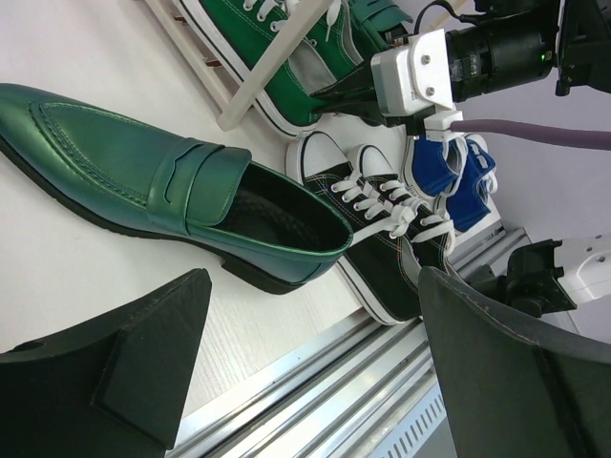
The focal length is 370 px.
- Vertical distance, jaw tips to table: 0.21 metres
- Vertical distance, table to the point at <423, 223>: 0.07 metres
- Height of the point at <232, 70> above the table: 0.05 metres
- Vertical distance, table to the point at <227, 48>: 0.05 metres
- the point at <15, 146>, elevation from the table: 0.04 metres
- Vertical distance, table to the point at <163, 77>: 0.00 metres
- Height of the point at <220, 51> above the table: 0.05 metres
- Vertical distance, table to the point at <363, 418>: 0.00 metres
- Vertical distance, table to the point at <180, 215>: 0.07 metres
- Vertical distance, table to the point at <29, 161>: 0.04 metres
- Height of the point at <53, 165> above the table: 0.04 metres
